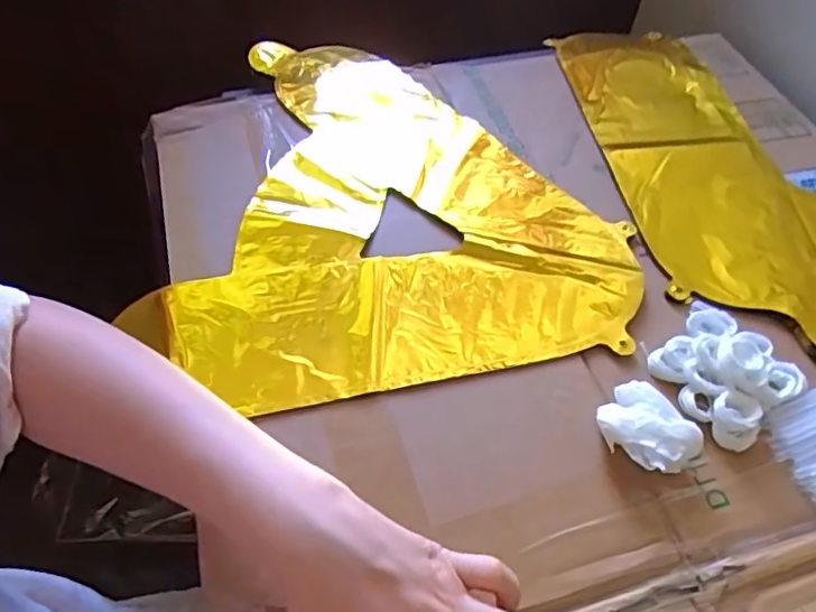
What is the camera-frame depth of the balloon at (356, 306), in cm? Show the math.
Edge pixels: (122, 313), (636, 313)
Actual size across the line of sight ~ 39.9 cm
Apparent size = 636 - 122 = 514 px
Focal length ~ 640 px
Distance from the camera = focal length * actual size / apparent size = 640 * 39.9 / 514 = 49.7 cm
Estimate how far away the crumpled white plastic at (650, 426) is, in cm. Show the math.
Edge pixels: (615, 387), (694, 458)
Actual size across the line of sight ~ 6.1 cm
Apparent size = sqrt((694 - 615)**2 + (458 - 387)**2) = 106 px
Distance from the camera = focal length * actual size / apparent size = 640 * 6.1 / 106 = 36.8 cm
